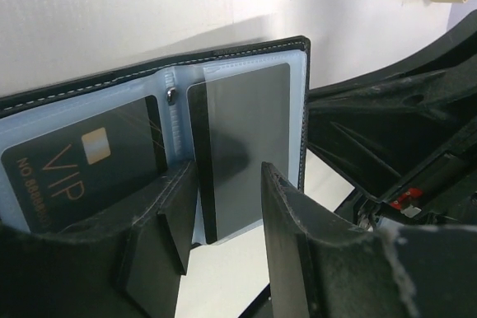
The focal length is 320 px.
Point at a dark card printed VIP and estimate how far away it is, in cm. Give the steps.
Position in the image: (75, 170)
Edges: (16, 196), (161, 140)
Size in pixels = sqrt((161 - 16)**2 + (196 - 140)**2) = 155 px
Real size ~ 5.2 cm
Distance from the camera = focal length * real size / size in pixels = 320 * 5.2 / 155 = 10.7 cm
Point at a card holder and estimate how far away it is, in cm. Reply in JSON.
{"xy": [157, 102], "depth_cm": 12.4}
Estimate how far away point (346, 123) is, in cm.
18.3
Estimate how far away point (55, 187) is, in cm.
10.3
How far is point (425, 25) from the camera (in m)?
0.445
